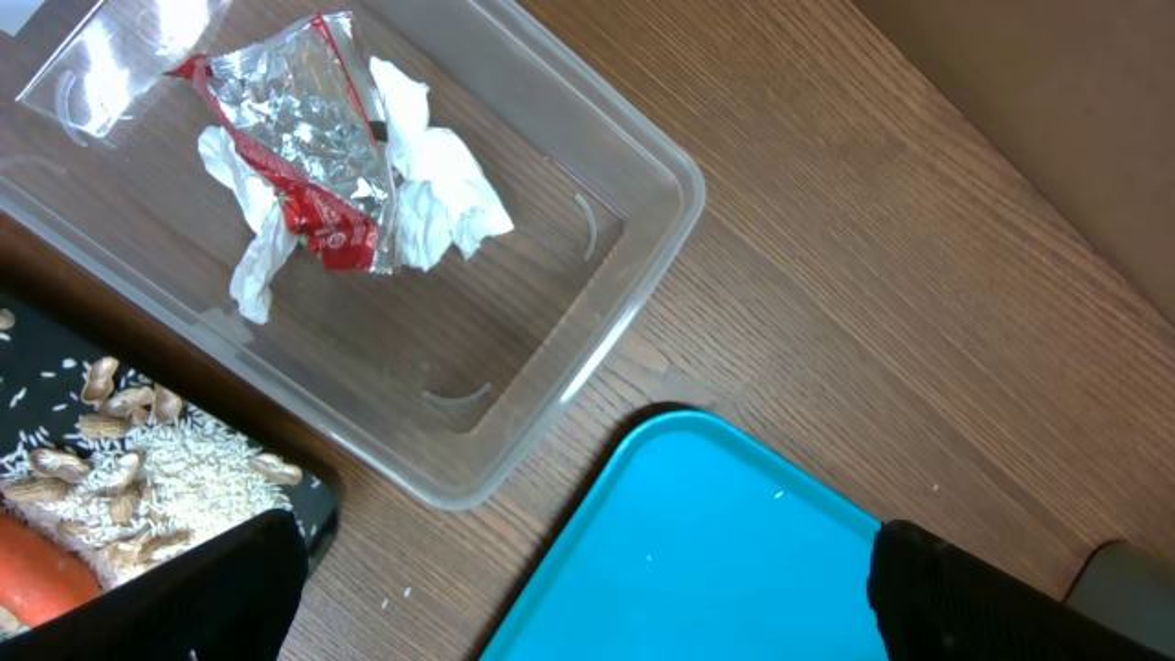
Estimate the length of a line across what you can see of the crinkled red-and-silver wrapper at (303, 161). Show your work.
Physical size: about 10.7 cm
Endpoints: (262, 42), (341, 269)
Size in the image = sqrt((341 - 262)^2 + (269 - 42)^2) = 240 px
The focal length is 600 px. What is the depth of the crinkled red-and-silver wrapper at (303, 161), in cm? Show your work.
Distance from the camera = focal length * physical size / size in the image = 600 * 10.7 / 240 = 26.8 cm
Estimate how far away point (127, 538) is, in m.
0.303
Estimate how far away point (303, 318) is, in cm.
32.8
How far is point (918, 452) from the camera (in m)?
0.392
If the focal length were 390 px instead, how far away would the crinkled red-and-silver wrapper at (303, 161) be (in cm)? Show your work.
Distance from the camera = focal length * physical size / size in the image = 390 * 10.7 / 240 = 17.4 cm
